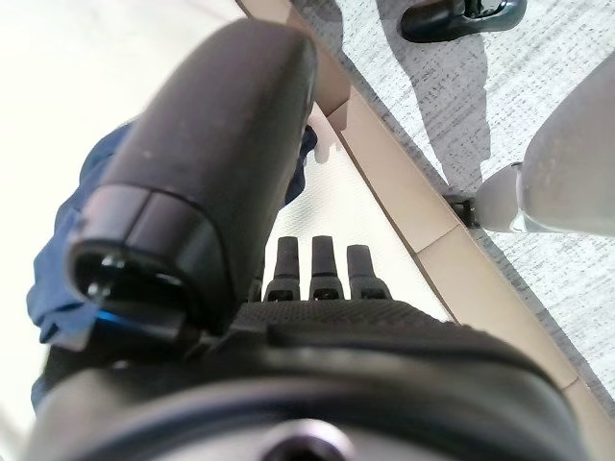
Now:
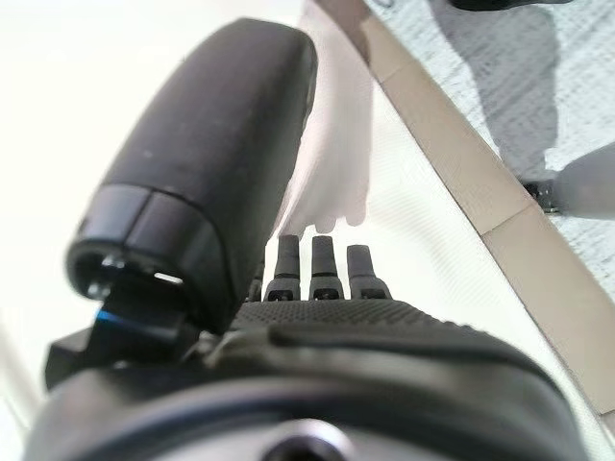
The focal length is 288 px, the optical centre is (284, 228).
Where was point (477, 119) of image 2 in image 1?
[424, 139]
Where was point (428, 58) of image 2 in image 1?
[380, 81]
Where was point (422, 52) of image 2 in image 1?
[375, 75]
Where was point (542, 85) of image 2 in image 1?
[481, 109]
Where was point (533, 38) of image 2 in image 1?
[474, 66]
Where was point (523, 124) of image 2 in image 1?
[464, 144]
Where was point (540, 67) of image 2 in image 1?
[480, 93]
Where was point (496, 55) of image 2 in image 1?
[441, 80]
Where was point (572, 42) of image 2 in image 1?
[508, 70]
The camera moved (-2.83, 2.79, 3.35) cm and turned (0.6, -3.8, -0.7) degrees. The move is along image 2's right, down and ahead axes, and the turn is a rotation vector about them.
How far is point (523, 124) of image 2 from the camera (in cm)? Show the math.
In image 1: (464, 144)
Lens distortion: small
With the camera's turn undone = (464, 144) rotated by (-0.6, 3.8, 0.7) degrees = (492, 146)
Shift in x = 492 − 523 = -31 px
Pixels from centre = 492 − 284 = 208 px
Depth = (focal length × move right − pixels from centre × move ahead) / shift = (288 × (-2.83) − 208 × 3.35) / (-31) = (-815.04 − 696.8) / (-31) = -1511.84 / (-31) = 48.8 cm
